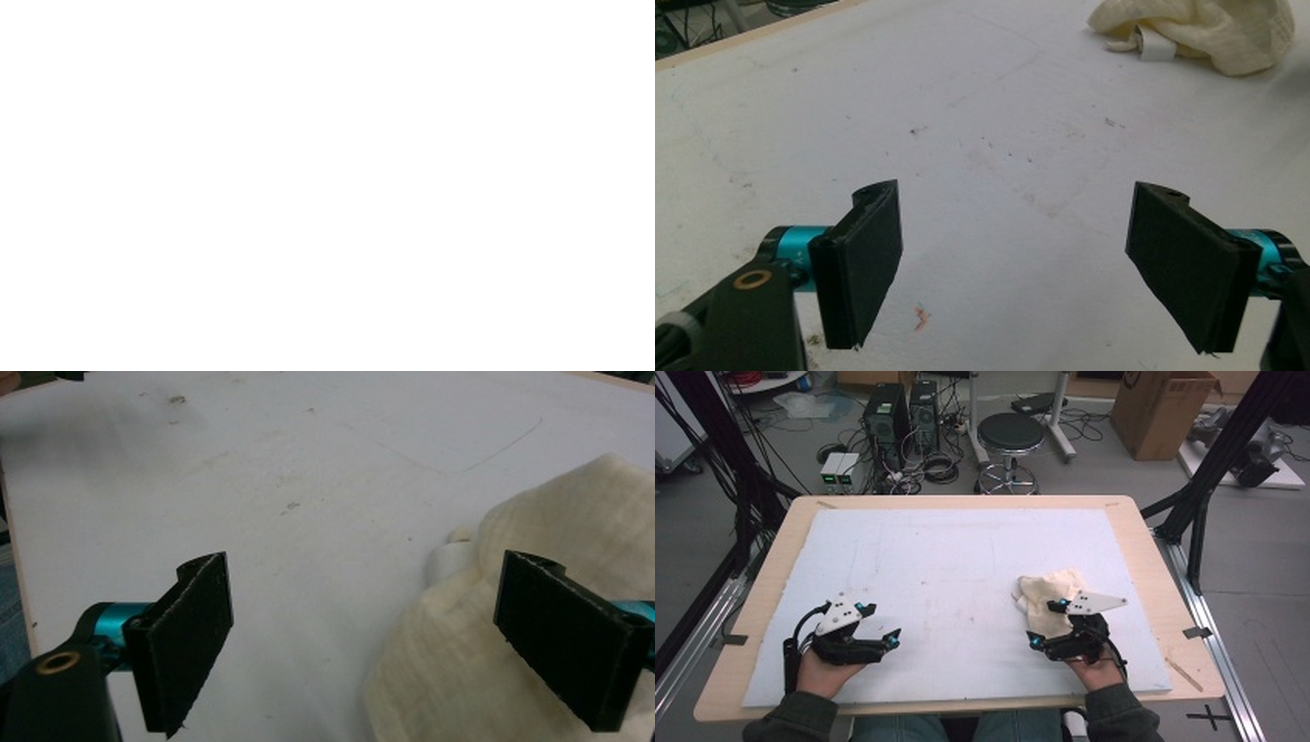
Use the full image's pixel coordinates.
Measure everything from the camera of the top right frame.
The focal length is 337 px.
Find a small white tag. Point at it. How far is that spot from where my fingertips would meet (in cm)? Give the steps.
Where the fingertips would meet: pixel (1011, 207), depth ≈ 11.4 cm
Small white tag: pixel (1156, 47), depth ≈ 30.5 cm
Forward = object depth - fingertip depth = 30.5 - 11.4 = 19.1 cm
Right of the fingertips ≈ 14.9 cm
Down from the fingertips ≈ -13.4 cm
Total distance = √(forward² + right² + down²) = √(19.1² + 14.9² + (-13.4)²) = 27.7 cm
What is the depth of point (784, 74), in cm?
30.8
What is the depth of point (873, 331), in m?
0.16
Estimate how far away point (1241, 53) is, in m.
0.28
